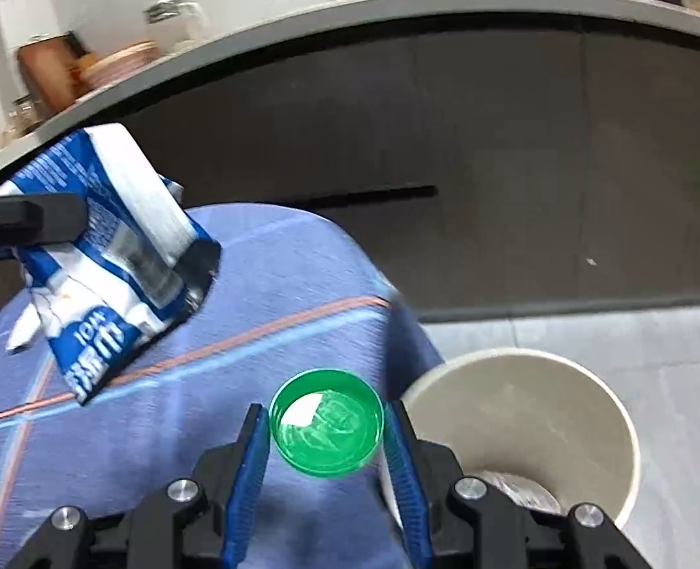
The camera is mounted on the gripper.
<question>Between the green plastic lid at (328, 430) and the wrapper at (112, 251), how far is it? A rough figure will do.</question>
<answer>10 cm</answer>
<question>Find the distance between the green plastic lid at (328, 430) and the camera. A rough figure will do.</question>
<answer>13 cm</answer>
<question>In this image, which is closer: the wrapper at (112, 251) or the white bin at (524, 427)?</question>
<answer>the wrapper</answer>
<question>Please report the distance between the lens and pixel (11, 438). A rough figure will do.</question>
<answer>22 cm</answer>
